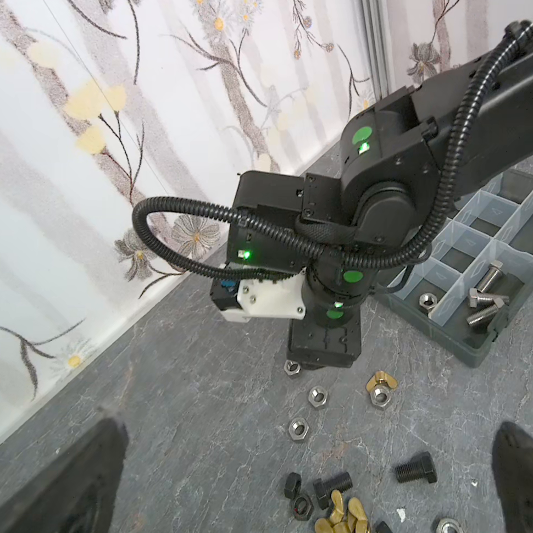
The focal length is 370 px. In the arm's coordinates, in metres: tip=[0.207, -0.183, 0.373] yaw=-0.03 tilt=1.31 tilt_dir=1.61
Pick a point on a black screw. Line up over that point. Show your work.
Black screw: at (418, 469)
Where the gripper would land: below the image
Offset right in the image ≈ 0.030 m
Offset up in the image ≈ 0.086 m
Image right, in the arm's axes = (cos(yaw), sin(yaw)) = (cos(-0.03), sin(-0.03)) = (1.000, -0.030)
Image up, in the arm's axes = (-sin(yaw), cos(yaw)) = (0.030, 1.000)
Move = offset right * image right + offset up * image up = 0.030 * (1.000, -0.030) + 0.086 * (0.030, 1.000) = (0.033, 0.085) m
New position = tip + move = (0.207, -0.183) + (0.033, 0.085) = (0.240, -0.098) m
Distance to move = sqrt(0.033^2 + 0.085^2) = 0.091 m
Lined up to begin with (within 0.02 m)? 0.091 >= 0.02, so no
